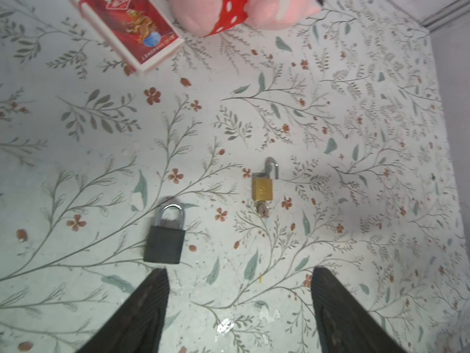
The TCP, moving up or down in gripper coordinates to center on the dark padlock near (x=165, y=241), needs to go 6.9 centimeters down.
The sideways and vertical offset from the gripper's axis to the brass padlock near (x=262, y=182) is 2.9 centimeters right and 6.0 centimeters down.
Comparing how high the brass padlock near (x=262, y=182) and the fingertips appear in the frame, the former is higher.
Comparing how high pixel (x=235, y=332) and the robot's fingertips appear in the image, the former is lower.
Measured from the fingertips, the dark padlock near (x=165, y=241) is 12.8 centimeters away.
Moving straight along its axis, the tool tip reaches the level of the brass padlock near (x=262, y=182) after 15.8 centimeters.
